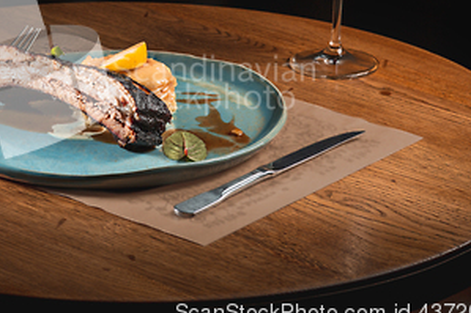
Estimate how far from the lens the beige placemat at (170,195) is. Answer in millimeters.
~883 mm.
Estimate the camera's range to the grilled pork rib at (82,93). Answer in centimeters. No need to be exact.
~97 cm.
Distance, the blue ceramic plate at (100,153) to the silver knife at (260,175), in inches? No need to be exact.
~5 in.
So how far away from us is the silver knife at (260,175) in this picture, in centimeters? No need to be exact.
~90 cm.
